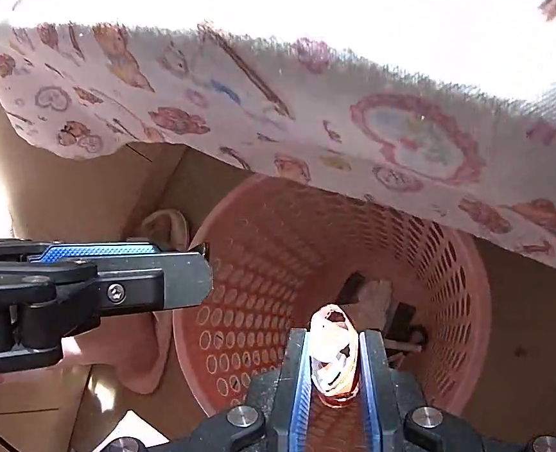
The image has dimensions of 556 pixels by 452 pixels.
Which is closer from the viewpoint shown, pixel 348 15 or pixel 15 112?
pixel 348 15

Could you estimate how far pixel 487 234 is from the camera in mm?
152

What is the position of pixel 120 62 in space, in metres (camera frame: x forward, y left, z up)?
(0.132, 0.061, 0.061)

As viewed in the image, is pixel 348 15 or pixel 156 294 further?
pixel 156 294

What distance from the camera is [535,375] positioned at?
368 mm

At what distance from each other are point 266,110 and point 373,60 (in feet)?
0.15

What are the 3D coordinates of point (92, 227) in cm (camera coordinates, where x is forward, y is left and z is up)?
(51.2, 26.3, -0.1)

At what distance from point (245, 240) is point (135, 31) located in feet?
0.86

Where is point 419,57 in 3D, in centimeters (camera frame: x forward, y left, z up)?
(7.2, -2.8, 3.5)

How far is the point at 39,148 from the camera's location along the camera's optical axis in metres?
0.39

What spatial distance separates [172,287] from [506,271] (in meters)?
0.42

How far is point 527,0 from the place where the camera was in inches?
2.50

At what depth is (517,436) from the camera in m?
0.36

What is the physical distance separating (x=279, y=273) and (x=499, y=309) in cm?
26.3

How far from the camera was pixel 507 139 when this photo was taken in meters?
0.07

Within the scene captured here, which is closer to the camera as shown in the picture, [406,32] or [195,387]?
[406,32]

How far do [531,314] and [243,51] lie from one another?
45.0 cm

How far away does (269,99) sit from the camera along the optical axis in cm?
10.8

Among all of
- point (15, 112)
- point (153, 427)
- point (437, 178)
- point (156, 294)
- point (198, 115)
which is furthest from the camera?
point (153, 427)

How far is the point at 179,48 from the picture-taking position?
0.11 m

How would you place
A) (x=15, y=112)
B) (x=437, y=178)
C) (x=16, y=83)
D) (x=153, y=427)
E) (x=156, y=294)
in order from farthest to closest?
1. (x=153, y=427)
2. (x=15, y=112)
3. (x=16, y=83)
4. (x=156, y=294)
5. (x=437, y=178)

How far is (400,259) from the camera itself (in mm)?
441

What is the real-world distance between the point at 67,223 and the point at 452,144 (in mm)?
505
